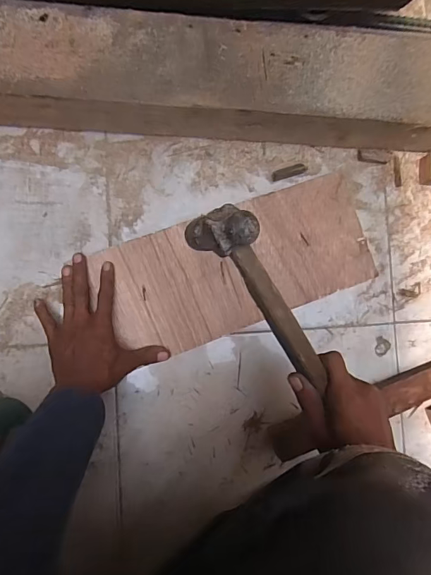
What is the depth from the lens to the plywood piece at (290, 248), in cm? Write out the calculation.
Opposite edges: (93, 292), (353, 204)
Physical size parallel to the image plane ≈ 37.5 cm
Apparent size = √((353 - 93)² + (292 - 204)²) = 274 px
Focal length ≈ 410 px
Distance from the camera = focal length × physical size / apparent size = 410 × 37.5 / 274 = 56.1 cm
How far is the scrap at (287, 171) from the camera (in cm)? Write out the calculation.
Opposite edges: (271, 177), (307, 167)
Physical size parallel to the image plane ≈ 5.3 cm
Apparent size = √((307 - 271)² + (177 - 167)²) = 37 px
Distance from the camera = focal length × physical size / apparent size = 410 × 5.3 / 37 = 58.7 cm
